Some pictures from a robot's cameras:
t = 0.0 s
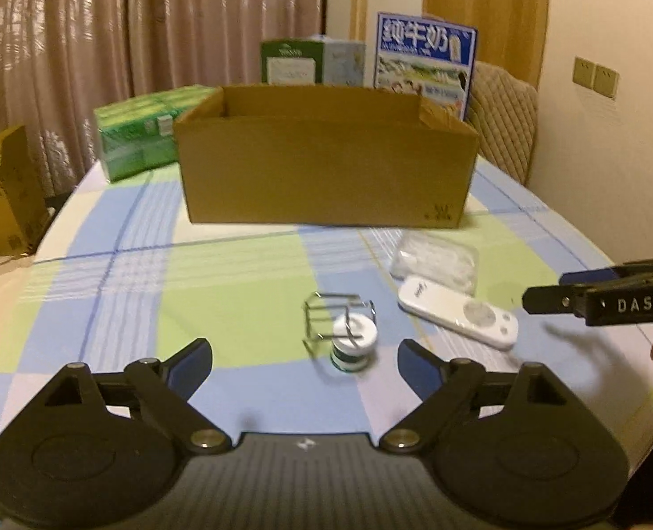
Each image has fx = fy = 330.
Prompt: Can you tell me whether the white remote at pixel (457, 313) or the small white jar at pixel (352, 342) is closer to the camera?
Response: The small white jar.

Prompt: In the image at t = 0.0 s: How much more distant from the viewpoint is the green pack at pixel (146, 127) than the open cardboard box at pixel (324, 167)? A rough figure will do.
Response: 10 cm.

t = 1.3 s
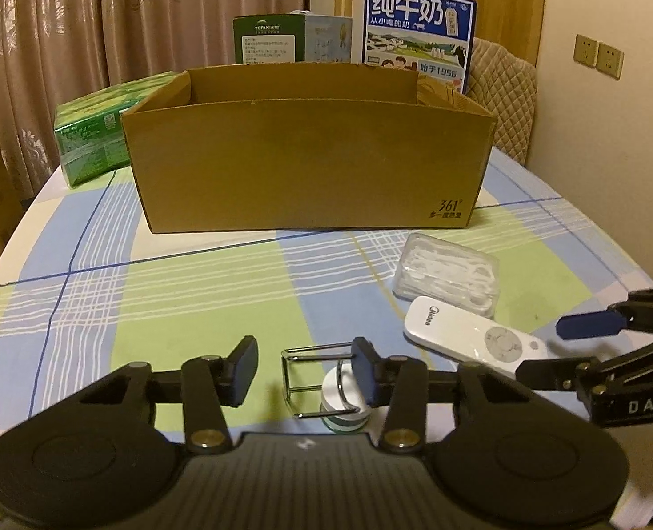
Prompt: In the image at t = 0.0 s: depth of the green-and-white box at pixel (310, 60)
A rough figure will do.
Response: 49 cm.

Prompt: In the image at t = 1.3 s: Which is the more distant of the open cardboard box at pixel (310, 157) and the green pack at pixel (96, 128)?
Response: The green pack.

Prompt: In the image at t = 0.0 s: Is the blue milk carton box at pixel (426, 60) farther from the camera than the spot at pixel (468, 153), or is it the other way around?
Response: The blue milk carton box at pixel (426, 60).

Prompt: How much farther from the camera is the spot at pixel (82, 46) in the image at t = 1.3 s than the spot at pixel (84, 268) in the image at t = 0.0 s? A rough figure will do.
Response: 58 cm.

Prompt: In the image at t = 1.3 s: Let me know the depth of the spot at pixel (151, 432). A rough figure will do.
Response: 6 cm.

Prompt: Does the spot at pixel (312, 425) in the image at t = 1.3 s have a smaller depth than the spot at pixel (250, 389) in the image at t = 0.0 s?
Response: Yes.

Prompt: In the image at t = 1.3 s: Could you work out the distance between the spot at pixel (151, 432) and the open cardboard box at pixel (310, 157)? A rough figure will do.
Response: 25 cm.

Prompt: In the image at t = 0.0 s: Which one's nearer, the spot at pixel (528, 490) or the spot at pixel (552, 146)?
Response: The spot at pixel (528, 490).

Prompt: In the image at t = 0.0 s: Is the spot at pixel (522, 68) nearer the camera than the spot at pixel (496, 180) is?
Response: No.

